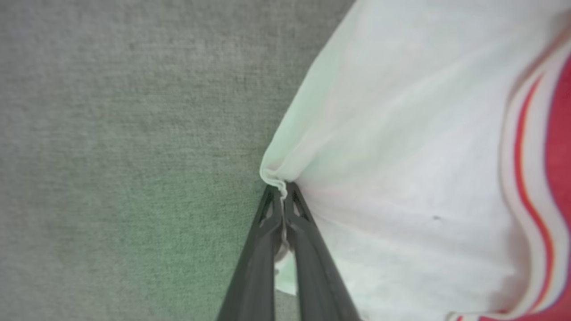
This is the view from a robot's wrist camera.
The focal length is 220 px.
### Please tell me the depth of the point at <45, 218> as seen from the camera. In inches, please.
roughly 3.3 in

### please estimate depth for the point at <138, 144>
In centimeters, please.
roughly 7.6 cm

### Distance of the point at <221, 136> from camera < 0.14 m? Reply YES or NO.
YES

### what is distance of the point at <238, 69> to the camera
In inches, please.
roughly 2.8 in

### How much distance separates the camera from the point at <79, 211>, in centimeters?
roughly 8.4 cm

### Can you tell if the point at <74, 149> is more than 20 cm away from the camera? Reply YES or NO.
NO

